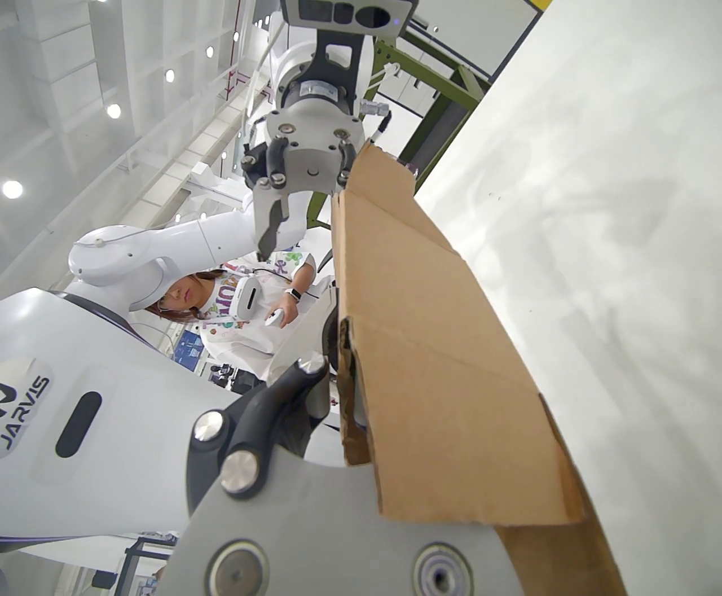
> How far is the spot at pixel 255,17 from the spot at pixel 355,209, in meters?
7.994 m
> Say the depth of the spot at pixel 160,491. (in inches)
12.3 in
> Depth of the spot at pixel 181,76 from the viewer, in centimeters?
483.5 cm
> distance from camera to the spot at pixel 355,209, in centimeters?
10.9 cm
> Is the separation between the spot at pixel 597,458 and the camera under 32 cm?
yes
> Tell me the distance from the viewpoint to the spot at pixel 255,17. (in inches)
209.8 in
